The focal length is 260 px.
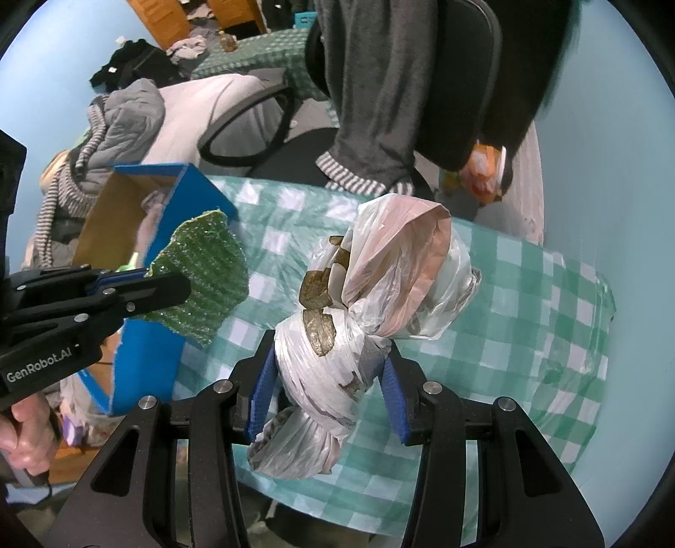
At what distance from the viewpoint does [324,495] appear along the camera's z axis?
218mm

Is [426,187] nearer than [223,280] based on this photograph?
No

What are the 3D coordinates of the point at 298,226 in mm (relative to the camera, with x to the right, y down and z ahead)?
(-35, -58, 316)

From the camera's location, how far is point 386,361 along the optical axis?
0.325ft

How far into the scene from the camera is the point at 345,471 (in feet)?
0.737

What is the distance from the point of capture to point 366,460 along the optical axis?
224 mm

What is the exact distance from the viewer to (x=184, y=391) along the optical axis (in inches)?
11.30

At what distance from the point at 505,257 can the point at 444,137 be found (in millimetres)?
265

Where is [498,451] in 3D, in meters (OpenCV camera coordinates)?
(0.047, 0.048, 0.047)

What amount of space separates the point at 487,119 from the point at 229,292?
41.58 inches

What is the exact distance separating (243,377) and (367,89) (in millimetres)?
557

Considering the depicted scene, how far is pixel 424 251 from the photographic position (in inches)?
3.63

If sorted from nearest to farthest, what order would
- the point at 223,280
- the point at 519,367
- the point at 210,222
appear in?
the point at 210,222 → the point at 223,280 → the point at 519,367

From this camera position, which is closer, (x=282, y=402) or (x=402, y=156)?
(x=282, y=402)

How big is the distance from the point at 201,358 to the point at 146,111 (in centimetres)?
124.4

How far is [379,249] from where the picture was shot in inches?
3.63

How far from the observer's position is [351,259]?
0.102 metres
